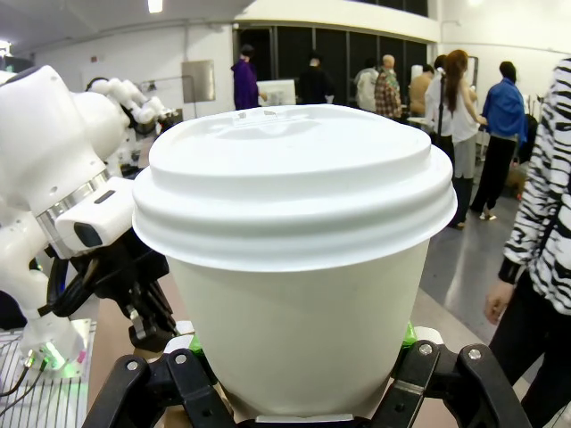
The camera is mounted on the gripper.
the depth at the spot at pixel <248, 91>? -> 395.3 cm
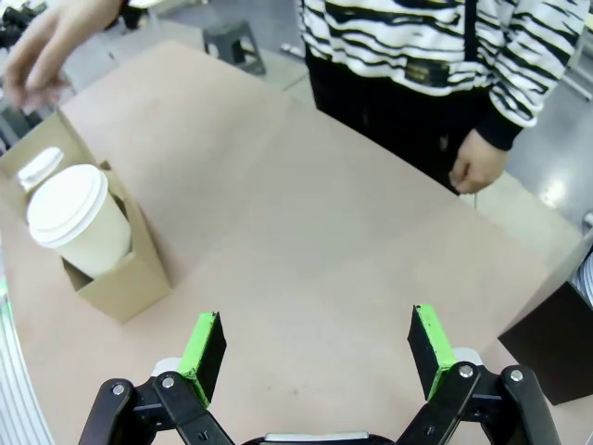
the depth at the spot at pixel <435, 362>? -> 9.9 cm
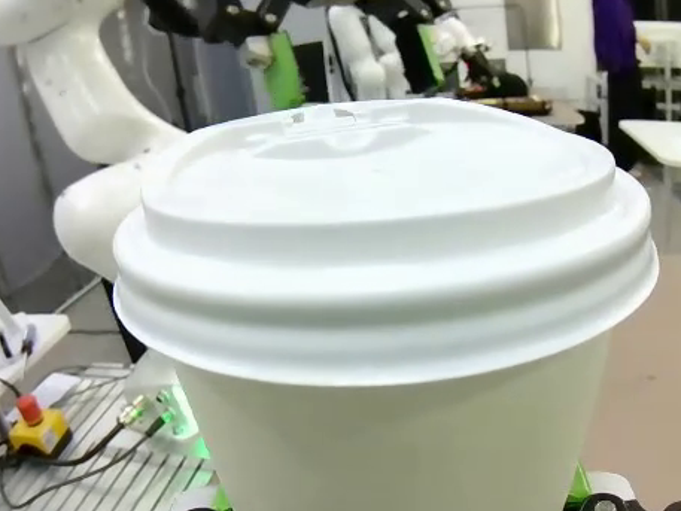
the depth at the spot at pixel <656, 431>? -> 42.5 cm
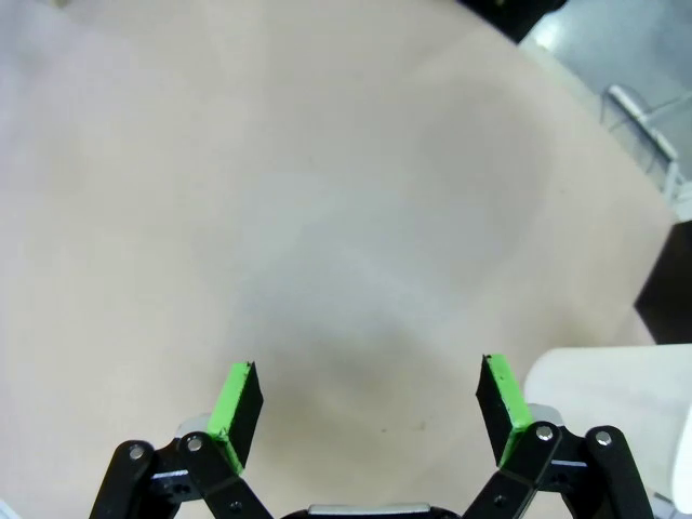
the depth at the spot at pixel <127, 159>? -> 24.6 cm
